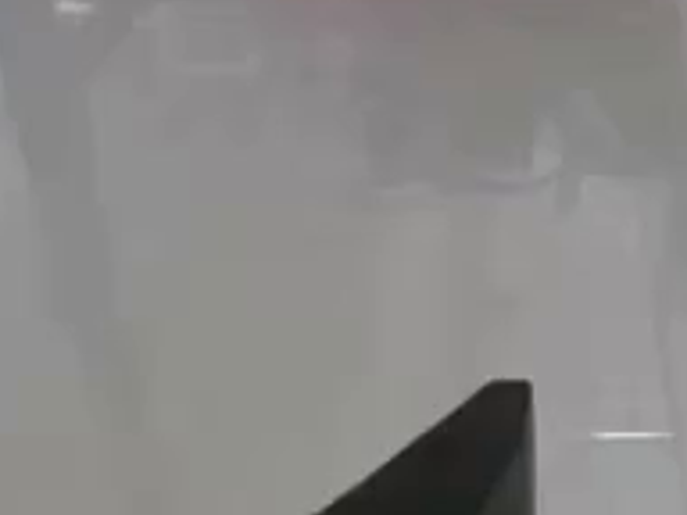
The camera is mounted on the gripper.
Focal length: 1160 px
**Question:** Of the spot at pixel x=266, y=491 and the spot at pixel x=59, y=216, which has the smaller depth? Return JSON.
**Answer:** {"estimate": "spot at pixel x=266, y=491"}

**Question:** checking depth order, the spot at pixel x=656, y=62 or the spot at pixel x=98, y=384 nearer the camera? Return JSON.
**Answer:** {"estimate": "spot at pixel x=98, y=384"}

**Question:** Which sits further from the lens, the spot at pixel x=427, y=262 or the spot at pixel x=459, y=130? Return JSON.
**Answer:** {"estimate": "spot at pixel x=459, y=130"}

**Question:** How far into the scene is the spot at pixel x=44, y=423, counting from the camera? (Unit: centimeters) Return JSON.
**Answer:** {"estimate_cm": 26.8}

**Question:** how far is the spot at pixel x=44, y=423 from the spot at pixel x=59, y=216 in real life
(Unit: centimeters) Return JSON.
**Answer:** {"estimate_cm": 7.6}

